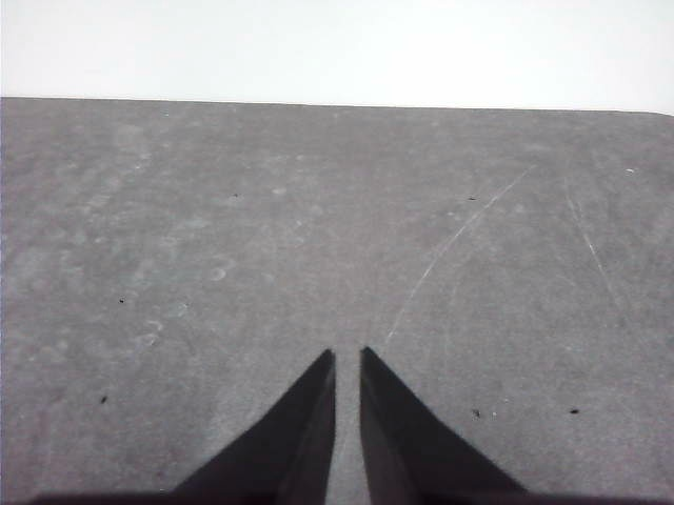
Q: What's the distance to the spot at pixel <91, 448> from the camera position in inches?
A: 8.9 in.
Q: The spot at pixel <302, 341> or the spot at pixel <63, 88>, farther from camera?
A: The spot at pixel <63, 88>.
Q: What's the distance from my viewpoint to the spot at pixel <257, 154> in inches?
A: 20.9 in.
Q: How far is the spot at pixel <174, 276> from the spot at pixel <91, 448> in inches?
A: 5.4 in.
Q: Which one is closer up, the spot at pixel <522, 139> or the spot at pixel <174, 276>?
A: The spot at pixel <174, 276>.
